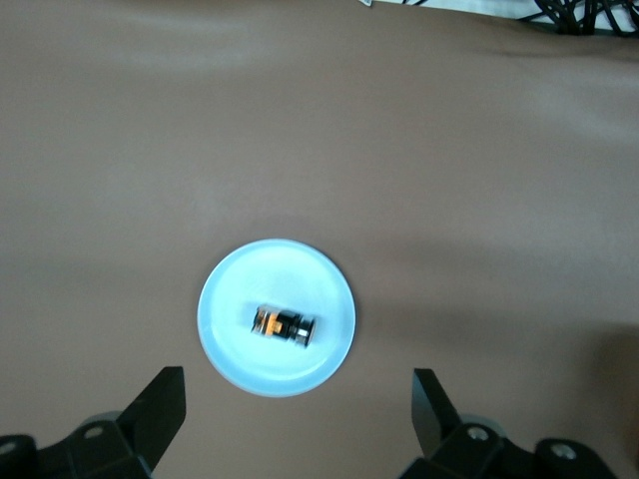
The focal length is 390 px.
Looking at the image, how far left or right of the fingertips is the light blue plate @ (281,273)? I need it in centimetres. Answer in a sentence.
The arm's lateral step to align the jaws with the light blue plate @ (281,273) is 4.0 cm left.

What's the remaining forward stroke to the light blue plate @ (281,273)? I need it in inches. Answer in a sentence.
The light blue plate @ (281,273) lies ahead of the gripper tips, along the gripper axis, by 12.0 in.

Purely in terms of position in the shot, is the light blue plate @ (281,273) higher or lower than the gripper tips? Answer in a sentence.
In the shot, the light blue plate @ (281,273) appears higher than the gripper tips.

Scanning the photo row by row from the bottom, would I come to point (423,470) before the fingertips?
Yes.

